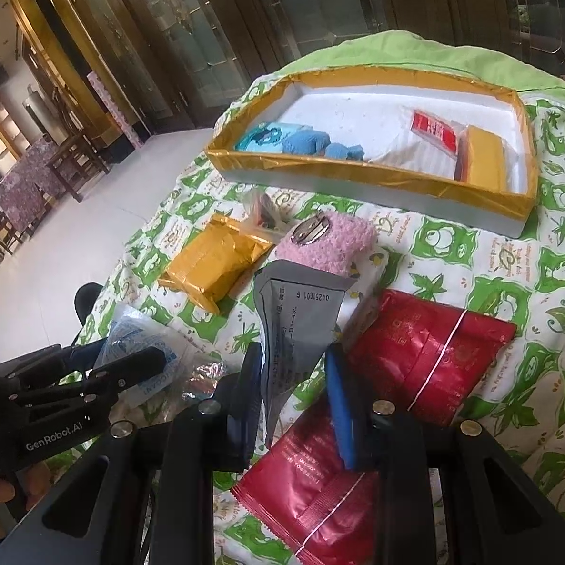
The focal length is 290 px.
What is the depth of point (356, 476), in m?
0.107
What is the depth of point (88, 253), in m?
1.443
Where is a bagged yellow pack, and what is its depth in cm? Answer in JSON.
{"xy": [207, 267], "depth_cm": 20.4}
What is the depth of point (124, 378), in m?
0.145
